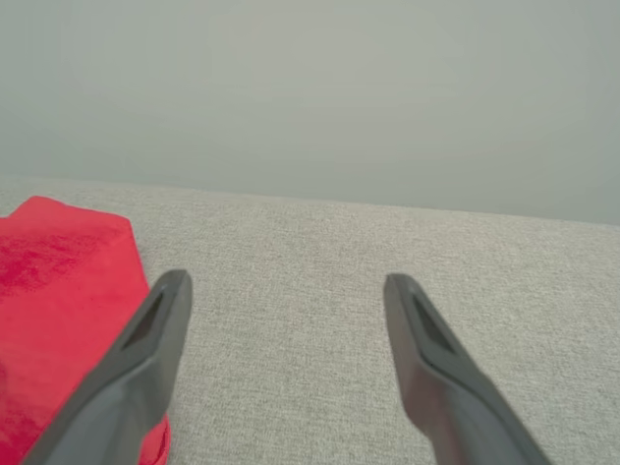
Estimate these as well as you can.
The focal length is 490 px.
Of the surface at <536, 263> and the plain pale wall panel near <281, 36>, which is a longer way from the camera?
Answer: That would be the plain pale wall panel near <281, 36>.
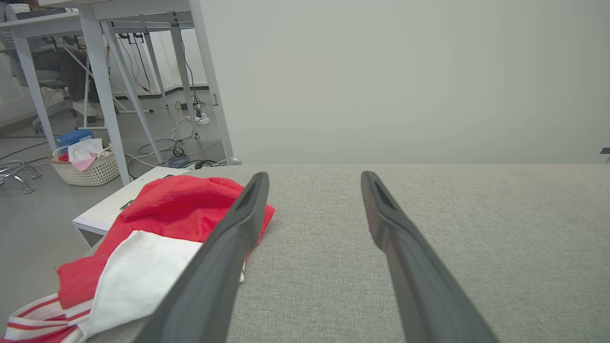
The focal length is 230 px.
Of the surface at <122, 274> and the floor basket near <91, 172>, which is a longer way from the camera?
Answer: That would be the floor basket near <91, 172>.
